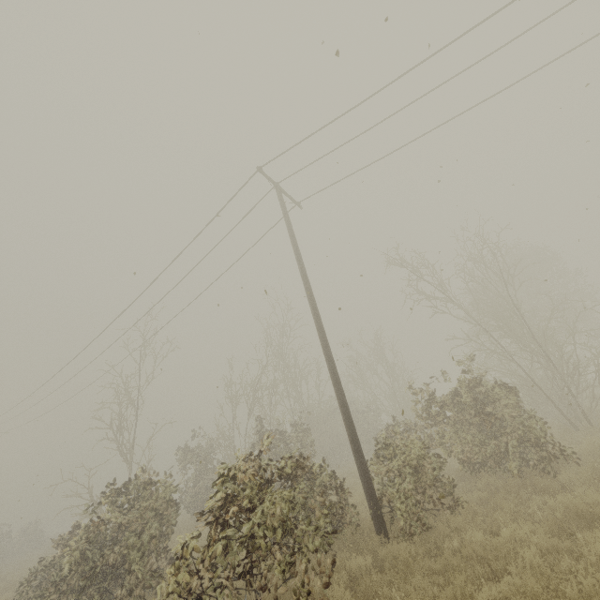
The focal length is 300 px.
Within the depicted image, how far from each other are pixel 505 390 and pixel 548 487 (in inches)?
130

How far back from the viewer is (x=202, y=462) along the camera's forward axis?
60.7 ft

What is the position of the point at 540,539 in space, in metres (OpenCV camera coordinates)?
(4.26, 4.24, 5.31)

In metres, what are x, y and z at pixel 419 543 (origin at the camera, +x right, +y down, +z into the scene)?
(2.52, 5.13, 6.32)

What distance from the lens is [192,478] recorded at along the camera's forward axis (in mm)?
18219

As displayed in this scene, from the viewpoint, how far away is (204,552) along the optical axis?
538cm

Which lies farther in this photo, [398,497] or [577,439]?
[577,439]

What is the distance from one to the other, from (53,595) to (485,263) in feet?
66.7

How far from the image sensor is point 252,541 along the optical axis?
5434 mm

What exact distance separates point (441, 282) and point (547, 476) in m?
10.5

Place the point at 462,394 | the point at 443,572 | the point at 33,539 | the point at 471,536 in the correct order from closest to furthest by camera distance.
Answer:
the point at 443,572
the point at 471,536
the point at 462,394
the point at 33,539

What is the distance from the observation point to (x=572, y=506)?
5.81m

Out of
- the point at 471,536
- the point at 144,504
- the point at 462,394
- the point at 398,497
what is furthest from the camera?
the point at 462,394

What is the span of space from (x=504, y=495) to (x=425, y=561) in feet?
11.2

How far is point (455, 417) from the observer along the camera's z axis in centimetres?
1004

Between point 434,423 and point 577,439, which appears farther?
point 577,439

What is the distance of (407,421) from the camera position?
39.4 feet

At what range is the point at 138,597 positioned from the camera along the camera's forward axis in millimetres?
7684

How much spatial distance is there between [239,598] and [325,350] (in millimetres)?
5735

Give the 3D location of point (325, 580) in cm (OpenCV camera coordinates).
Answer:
(40, 434, 464)

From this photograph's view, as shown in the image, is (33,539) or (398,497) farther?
(33,539)

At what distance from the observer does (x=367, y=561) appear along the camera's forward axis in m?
6.18

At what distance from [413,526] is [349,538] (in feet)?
5.74
